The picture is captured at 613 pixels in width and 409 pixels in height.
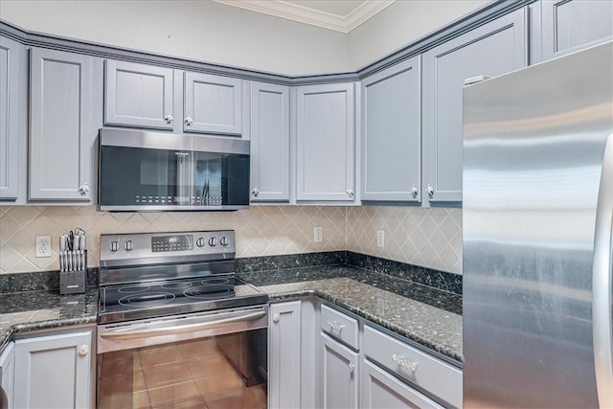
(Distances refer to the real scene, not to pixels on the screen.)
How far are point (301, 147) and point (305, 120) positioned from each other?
17cm

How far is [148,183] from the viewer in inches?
79.4

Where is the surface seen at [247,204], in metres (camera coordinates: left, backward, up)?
(0.34, -2.26, 0.00)

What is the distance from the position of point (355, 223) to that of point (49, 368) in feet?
6.51

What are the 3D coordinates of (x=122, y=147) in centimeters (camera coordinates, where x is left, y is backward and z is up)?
(92, -195, 28)

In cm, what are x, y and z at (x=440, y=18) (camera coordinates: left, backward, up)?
(-76, -222, 106)

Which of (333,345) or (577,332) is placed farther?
(333,345)

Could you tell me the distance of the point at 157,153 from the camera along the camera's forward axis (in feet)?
6.68

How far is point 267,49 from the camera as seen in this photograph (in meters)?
2.74

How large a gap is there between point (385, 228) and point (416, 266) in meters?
0.36

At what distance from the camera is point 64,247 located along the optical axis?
6.58ft

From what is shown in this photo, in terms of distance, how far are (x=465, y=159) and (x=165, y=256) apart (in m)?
1.87

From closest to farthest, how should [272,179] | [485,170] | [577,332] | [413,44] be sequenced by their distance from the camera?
1. [577,332]
2. [485,170]
3. [413,44]
4. [272,179]

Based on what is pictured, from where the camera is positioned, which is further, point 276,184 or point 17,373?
point 276,184

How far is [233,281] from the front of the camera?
234 cm

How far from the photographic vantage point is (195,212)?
2.44 meters

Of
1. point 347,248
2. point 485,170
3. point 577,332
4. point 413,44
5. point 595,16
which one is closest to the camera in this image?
point 577,332

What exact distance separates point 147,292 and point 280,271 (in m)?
0.89

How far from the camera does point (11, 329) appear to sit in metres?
1.51

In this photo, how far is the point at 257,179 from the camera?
7.70 feet

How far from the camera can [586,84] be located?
76 cm

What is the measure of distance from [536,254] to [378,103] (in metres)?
1.50
